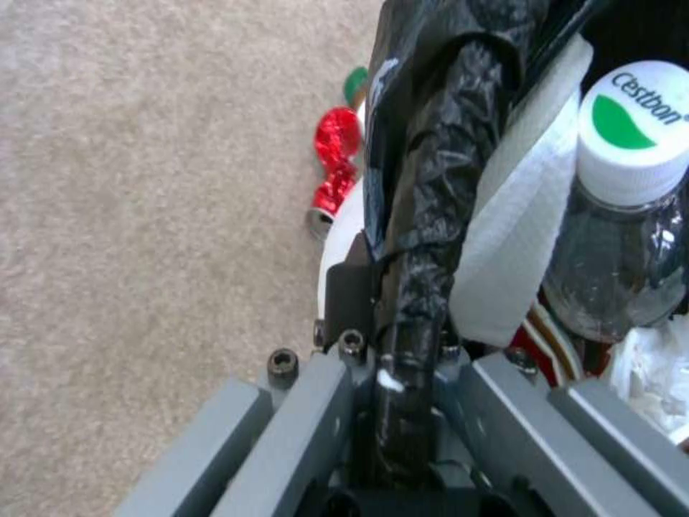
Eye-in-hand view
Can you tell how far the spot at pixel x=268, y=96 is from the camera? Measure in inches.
17.4 in
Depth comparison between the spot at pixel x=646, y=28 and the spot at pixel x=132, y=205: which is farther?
the spot at pixel x=132, y=205
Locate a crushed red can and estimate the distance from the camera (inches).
x=336, y=169, 14.9 in
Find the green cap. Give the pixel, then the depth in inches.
x=355, y=83, 17.7 in
